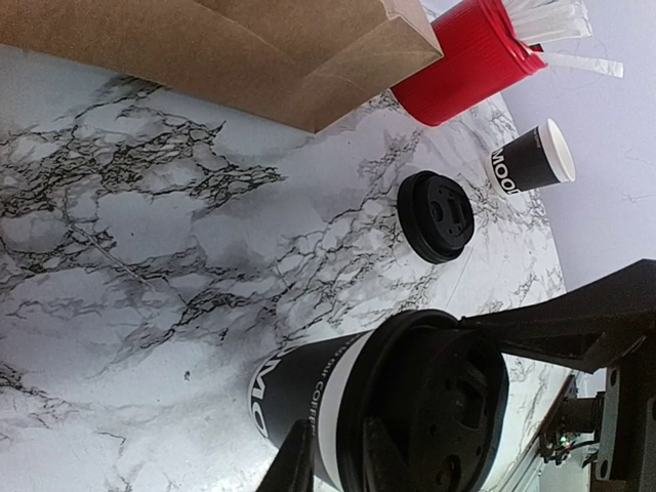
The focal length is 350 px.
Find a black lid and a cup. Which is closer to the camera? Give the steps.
Black lid: pixel (436, 214), depth ≈ 29.9 cm
Cup: pixel (536, 161), depth ≈ 37.2 cm
Comparison: 29.9 < 37.2
Closer to the camera: black lid
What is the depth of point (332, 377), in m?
0.11
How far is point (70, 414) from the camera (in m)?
0.13
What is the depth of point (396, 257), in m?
0.29
